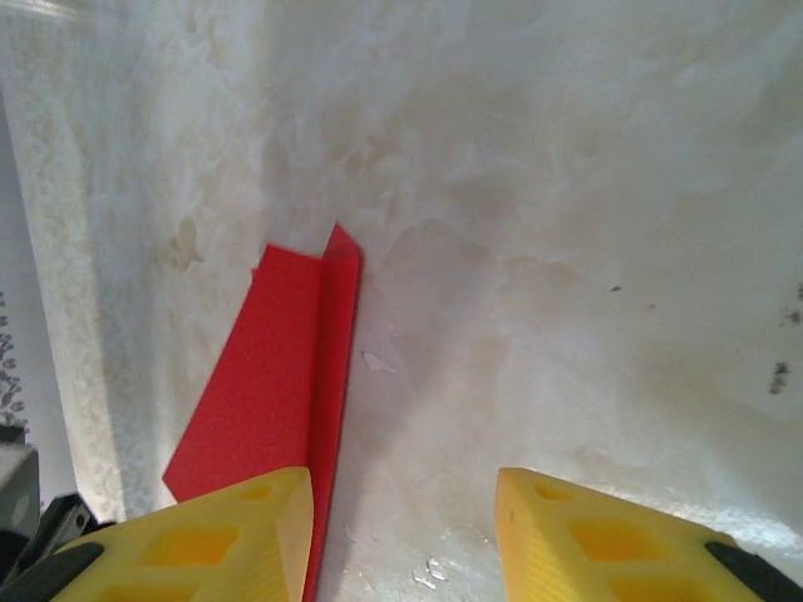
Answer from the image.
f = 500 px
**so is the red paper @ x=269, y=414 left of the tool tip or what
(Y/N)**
Y

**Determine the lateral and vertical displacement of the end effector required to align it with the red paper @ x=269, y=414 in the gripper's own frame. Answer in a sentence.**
To line the gripper up with the red paper @ x=269, y=414 in its own frame, it should move 5.6 cm to the left and 5.8 cm down.

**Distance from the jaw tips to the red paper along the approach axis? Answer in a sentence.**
The forward distance from the fingertips along the tool axis to the red paper is 9.7 cm.

